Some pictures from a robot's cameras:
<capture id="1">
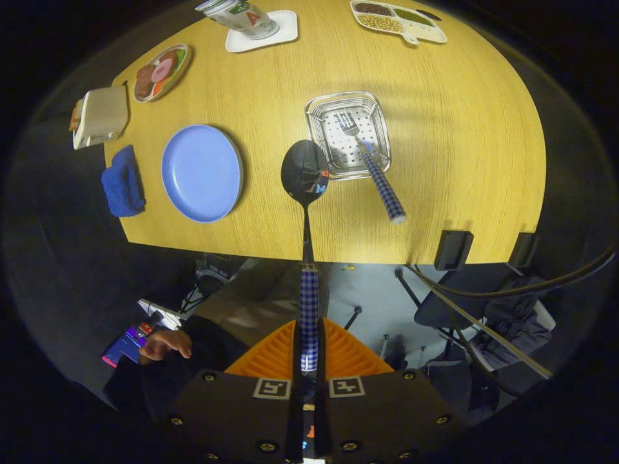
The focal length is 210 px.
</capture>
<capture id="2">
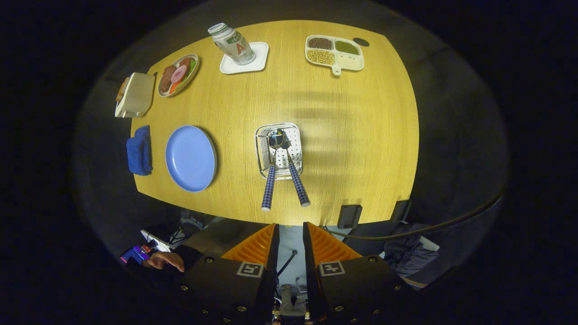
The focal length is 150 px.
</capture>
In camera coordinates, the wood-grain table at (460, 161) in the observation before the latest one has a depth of twenty-four centimetres.
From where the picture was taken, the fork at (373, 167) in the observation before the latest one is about nineteen centimetres away.
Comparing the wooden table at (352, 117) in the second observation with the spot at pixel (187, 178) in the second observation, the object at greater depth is the spot at pixel (187, 178) in the second observation.
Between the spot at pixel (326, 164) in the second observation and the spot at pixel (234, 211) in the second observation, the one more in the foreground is the spot at pixel (326, 164) in the second observation.
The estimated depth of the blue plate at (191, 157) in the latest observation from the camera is thirty-six centimetres.
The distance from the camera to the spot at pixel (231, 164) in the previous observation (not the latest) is thirty-three centimetres.
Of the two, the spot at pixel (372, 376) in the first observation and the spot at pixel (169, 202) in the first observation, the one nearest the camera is the spot at pixel (372, 376) in the first observation.
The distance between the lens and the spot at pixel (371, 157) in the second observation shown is thirty-three centimetres.
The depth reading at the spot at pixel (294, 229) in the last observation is one hundred sixteen centimetres.
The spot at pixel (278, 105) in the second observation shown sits thirty-two centimetres from the camera.
